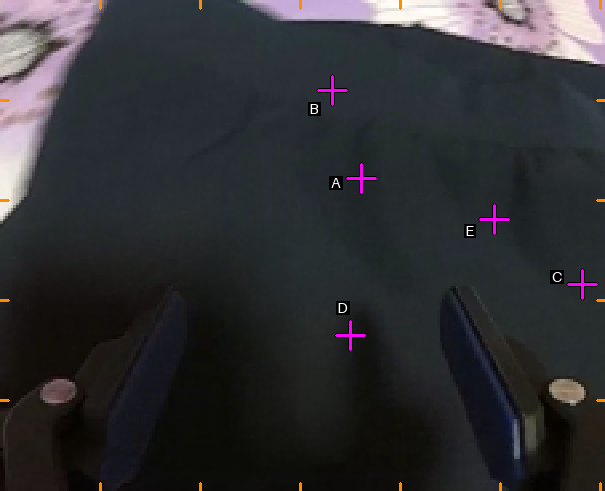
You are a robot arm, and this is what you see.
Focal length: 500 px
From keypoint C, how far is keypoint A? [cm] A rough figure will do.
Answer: 11 cm.
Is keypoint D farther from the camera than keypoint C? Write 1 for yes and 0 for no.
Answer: 0
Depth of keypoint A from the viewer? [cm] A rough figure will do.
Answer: 19 cm.
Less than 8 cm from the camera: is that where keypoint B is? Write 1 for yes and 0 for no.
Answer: 0
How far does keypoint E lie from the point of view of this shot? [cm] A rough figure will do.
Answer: 20 cm.
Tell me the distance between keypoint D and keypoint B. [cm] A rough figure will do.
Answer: 10 cm.
